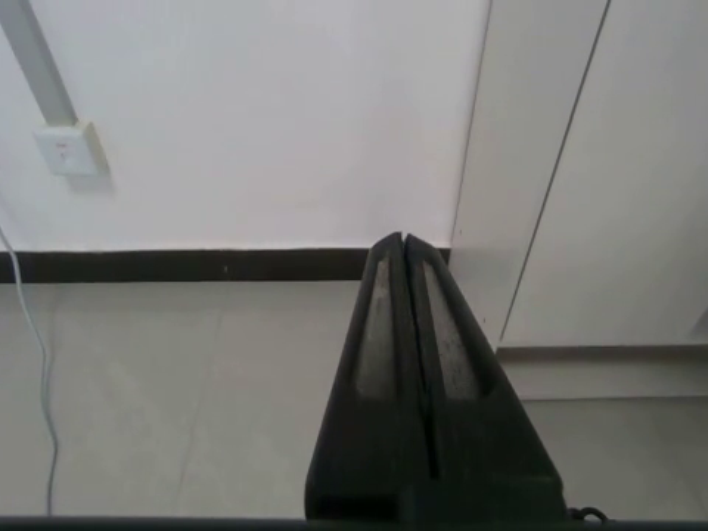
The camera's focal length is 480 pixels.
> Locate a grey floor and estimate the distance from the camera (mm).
x=160, y=413, 672 mm
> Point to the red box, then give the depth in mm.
not found
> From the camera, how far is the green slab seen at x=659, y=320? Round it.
no green slab in this image
